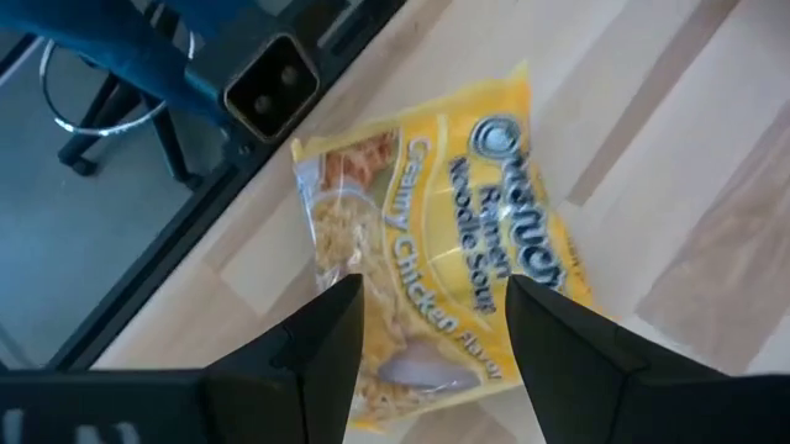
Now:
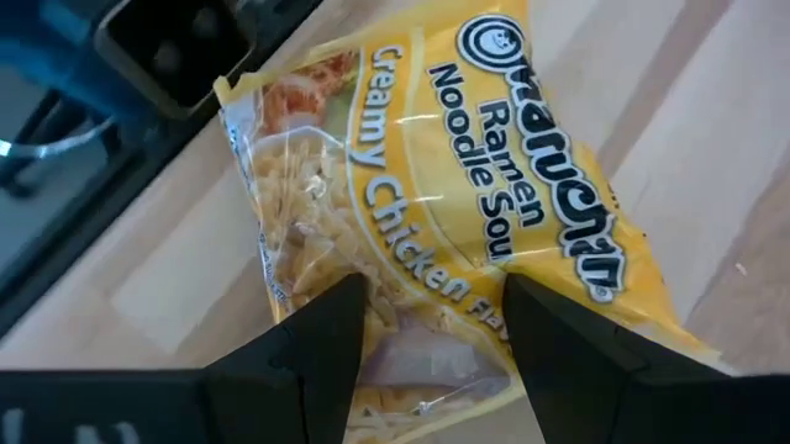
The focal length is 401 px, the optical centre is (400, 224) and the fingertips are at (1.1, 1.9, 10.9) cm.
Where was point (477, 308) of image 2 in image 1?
[463, 337]
